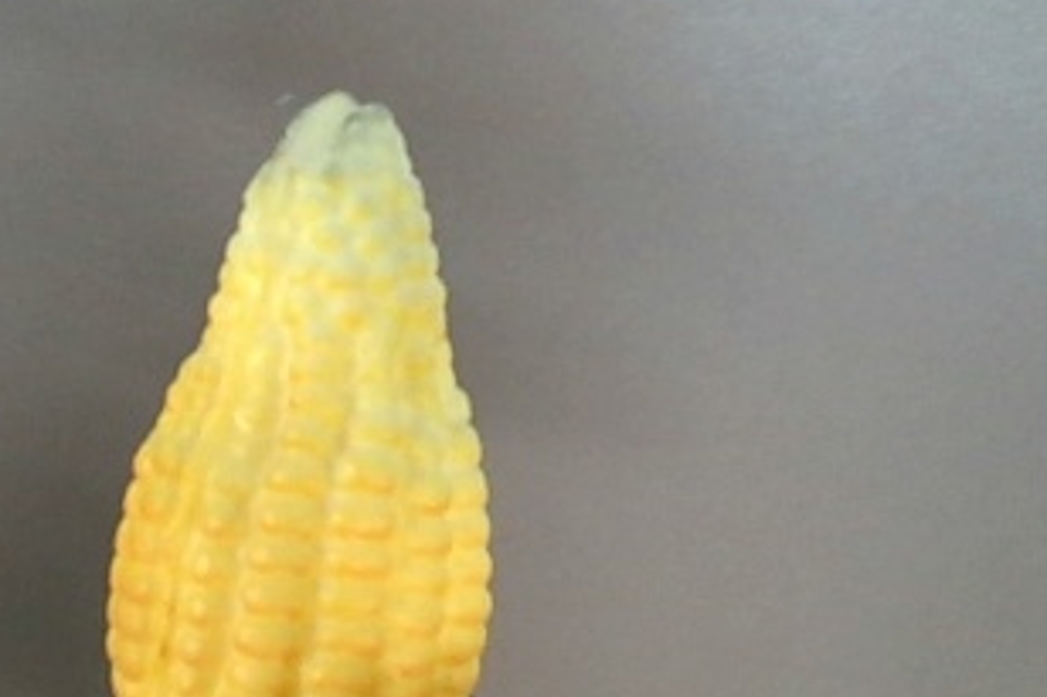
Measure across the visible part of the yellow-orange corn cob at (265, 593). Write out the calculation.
Physical size ~ 4.2 cm
Edges: (110, 593), (487, 593)
Size in pixels = 487 - 110 = 377 px
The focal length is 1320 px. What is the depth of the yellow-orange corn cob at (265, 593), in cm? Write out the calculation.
Depth = focal length * physical size / size in pixels = 1320 * 4.2 / 377 = 14.7 cm
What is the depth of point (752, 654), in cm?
33.2
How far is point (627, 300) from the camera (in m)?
0.315
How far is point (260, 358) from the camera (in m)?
0.143
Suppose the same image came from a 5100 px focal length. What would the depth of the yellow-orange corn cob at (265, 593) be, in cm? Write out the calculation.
Depth = focal length * physical size / size in pixels = 5100 * 4.2 / 377 = 56.8 cm
